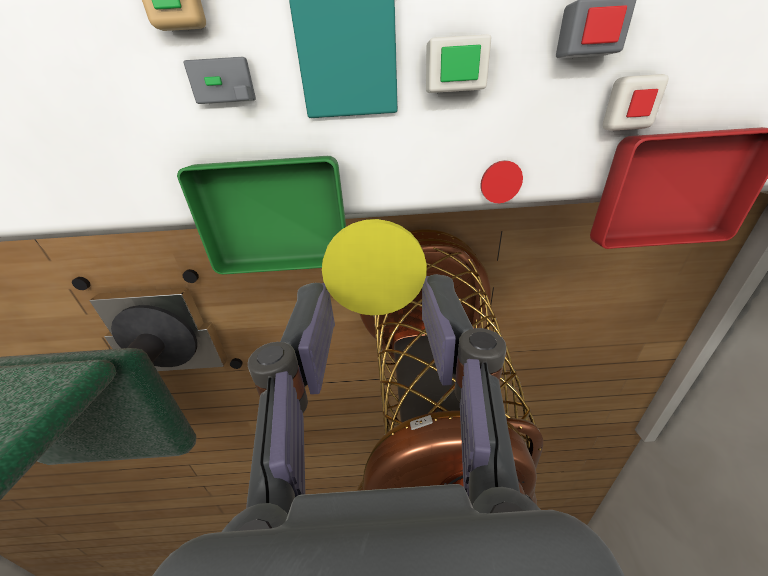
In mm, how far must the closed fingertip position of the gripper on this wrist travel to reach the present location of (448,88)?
253

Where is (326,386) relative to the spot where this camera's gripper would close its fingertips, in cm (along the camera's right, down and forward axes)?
(-32.5, 54.8, 161.6)

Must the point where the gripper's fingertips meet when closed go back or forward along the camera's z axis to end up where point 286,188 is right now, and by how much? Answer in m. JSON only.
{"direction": "forward", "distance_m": 0.205}

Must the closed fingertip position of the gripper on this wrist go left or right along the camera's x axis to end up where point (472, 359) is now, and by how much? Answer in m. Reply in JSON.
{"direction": "right", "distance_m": 0.030}

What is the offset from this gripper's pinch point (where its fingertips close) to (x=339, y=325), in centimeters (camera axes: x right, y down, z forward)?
(-21.9, 17.4, 139.7)

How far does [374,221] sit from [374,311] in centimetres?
4.4

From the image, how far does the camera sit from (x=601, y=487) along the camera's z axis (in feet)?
8.091

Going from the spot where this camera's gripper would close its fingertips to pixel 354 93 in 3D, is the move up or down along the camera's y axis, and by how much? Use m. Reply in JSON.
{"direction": "up", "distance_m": 0.200}

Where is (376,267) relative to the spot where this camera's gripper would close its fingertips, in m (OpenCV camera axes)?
(0.000, -0.022, -0.002)

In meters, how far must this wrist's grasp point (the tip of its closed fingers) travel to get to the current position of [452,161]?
0.263

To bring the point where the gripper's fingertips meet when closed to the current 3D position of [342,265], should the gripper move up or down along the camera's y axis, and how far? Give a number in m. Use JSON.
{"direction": "up", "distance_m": 0.023}

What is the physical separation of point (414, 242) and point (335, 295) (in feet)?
0.142

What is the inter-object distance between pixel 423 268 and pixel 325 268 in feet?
0.140

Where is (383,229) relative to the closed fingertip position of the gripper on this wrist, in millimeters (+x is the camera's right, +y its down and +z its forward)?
(3, -37, -10)

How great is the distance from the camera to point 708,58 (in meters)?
0.297

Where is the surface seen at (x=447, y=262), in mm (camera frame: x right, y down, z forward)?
(238, -95, 1150)

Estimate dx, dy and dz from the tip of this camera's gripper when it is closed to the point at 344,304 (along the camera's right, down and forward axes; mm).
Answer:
(-16, -6, 8)

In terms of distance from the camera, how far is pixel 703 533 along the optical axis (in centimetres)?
174.2

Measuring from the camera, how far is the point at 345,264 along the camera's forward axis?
13.3cm

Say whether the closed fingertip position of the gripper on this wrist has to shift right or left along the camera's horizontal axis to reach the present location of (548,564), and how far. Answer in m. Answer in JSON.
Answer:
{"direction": "right", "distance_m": 0.025}
